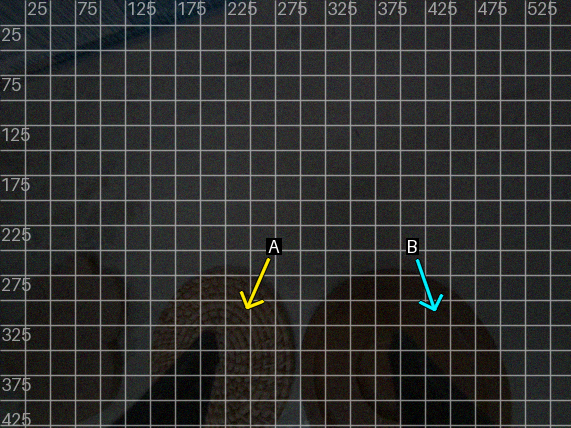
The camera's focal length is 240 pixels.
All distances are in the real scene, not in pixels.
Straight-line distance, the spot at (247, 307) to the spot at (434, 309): 11.7 cm.
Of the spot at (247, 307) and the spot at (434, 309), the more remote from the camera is the spot at (247, 307).
